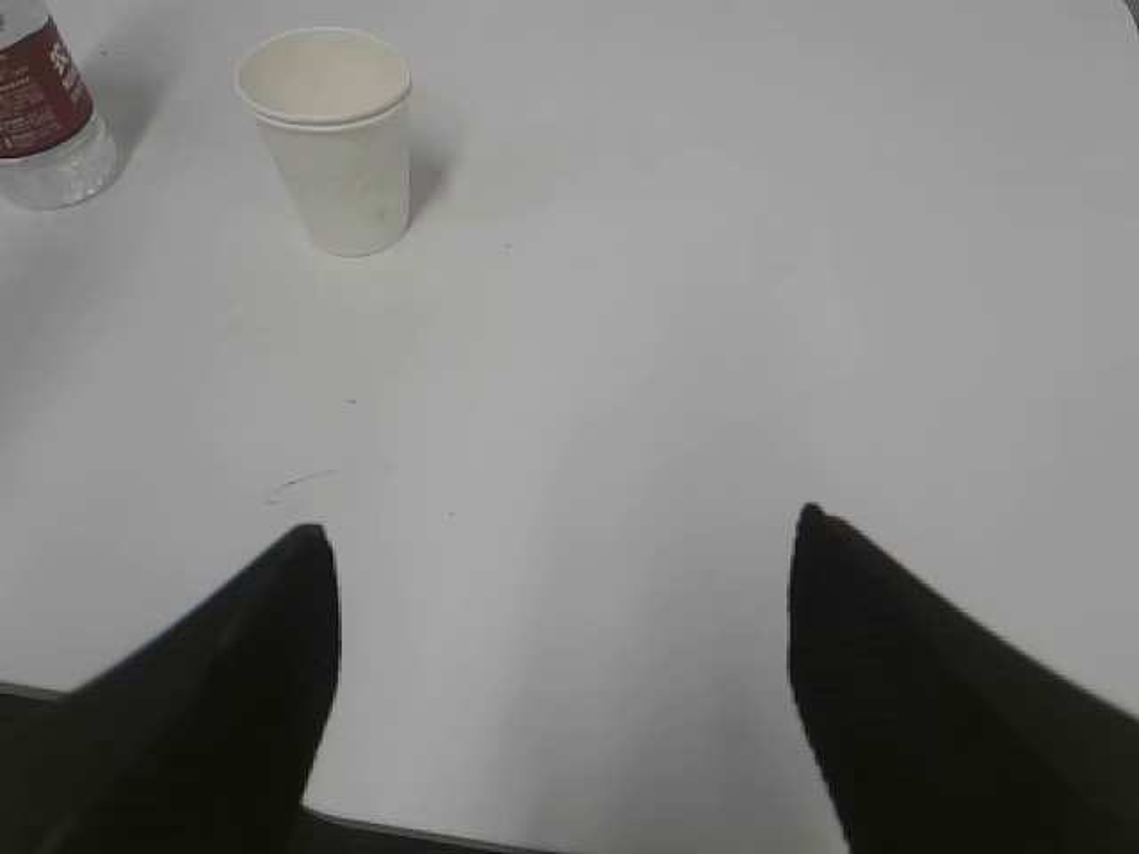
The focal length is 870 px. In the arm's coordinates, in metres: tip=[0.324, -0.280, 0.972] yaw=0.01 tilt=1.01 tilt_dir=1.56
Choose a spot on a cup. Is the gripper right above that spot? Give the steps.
Cup: pixel (330, 141)
Where the gripper would land: (542, 812)
Gap right in the image ≈ -0.090 m
Gap up in the image ≈ 0.252 m
Image right, in the arm's axes = (cos(yaw), sin(yaw)) = (cos(0.01), sin(0.01)) = (1.000, 0.010)
Image up, in the arm's axes = (-sin(yaw), cos(yaw)) = (-0.010, 1.000)
Move = gap right · image right + gap up · image up = -0.090 · (1.000, 0.010) + 0.252 · (-0.010, 1.000) = (-0.093, 0.251) m
Goal = tip + move = (0.324, -0.280) + (-0.093, 0.251) = (0.231, -0.029) m
Length of the move = √((-0.093)² + 0.251²) = 0.268 m
Lined up (within 0.02 m)? 0.268 ≥ 0.02, so no
